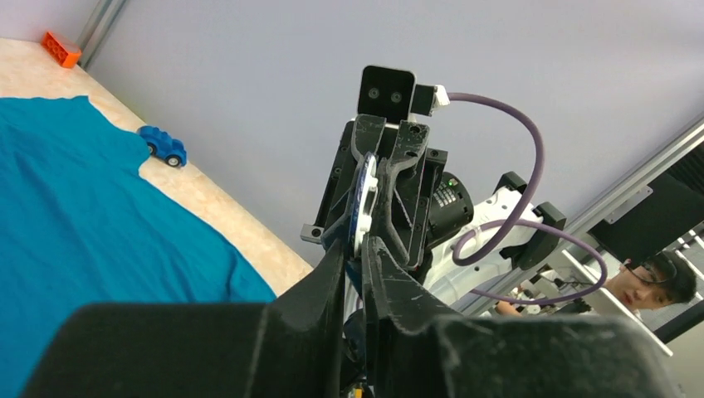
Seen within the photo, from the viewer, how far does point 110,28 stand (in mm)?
751

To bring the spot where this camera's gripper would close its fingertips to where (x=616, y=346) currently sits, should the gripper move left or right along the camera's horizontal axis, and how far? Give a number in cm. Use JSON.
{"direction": "right", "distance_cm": 2.3}

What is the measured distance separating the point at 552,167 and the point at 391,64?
0.395 m

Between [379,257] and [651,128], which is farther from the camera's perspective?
[651,128]

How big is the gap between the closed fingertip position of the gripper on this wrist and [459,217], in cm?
20.0

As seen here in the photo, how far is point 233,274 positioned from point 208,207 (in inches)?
6.67

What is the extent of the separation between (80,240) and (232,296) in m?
0.206

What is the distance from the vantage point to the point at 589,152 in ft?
2.382

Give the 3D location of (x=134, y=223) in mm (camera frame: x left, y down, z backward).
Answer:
(325, 35, -516)

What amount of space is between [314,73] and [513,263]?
521 mm

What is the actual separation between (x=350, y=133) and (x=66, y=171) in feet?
1.499

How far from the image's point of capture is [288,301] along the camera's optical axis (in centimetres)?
8.3

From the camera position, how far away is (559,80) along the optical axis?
69.2cm

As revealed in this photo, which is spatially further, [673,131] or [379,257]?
[673,131]

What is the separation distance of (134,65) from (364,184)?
830mm

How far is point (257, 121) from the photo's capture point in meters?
0.773

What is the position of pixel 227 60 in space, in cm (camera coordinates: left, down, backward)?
(27.1, -29.0, -74.4)

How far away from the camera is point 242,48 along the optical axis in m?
0.735

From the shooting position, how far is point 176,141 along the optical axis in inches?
27.72

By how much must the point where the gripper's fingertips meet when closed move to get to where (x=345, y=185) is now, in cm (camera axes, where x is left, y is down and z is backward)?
(0.8, -2.8, -8.9)

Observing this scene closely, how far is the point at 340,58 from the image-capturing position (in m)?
0.721

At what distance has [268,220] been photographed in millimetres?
832

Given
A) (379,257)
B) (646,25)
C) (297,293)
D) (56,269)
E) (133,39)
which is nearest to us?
(297,293)

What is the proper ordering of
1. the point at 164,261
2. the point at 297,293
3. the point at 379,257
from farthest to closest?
the point at 164,261 → the point at 379,257 → the point at 297,293

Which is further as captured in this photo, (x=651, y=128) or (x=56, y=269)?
(x=651, y=128)

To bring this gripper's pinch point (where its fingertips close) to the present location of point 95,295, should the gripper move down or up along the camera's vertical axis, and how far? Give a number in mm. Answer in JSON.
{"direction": "down", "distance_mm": 90}

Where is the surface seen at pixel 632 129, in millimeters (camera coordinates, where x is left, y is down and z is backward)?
(-545, -138, -705)
